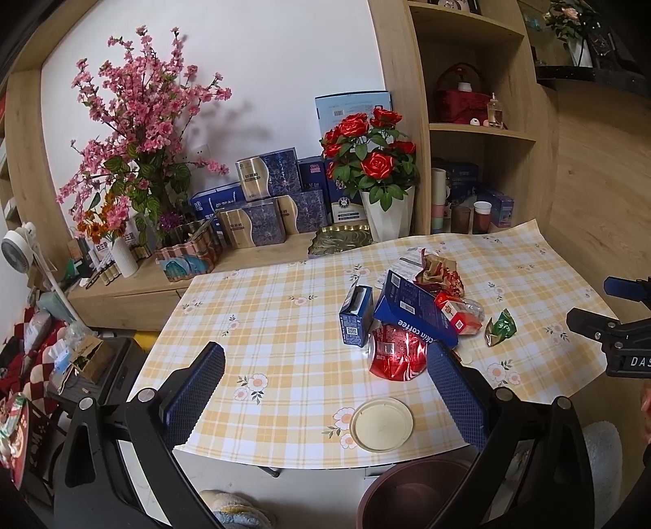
> Where in the image can you see a round cream lid? If it isn't there, say 'absent'.
381,423
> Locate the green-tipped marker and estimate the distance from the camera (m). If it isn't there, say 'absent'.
absent
> Any idea how far the spot at pixel 322,273 is from the spot at pixel 111,261? Use m. No need to be exact.
Approximately 1.12 meters
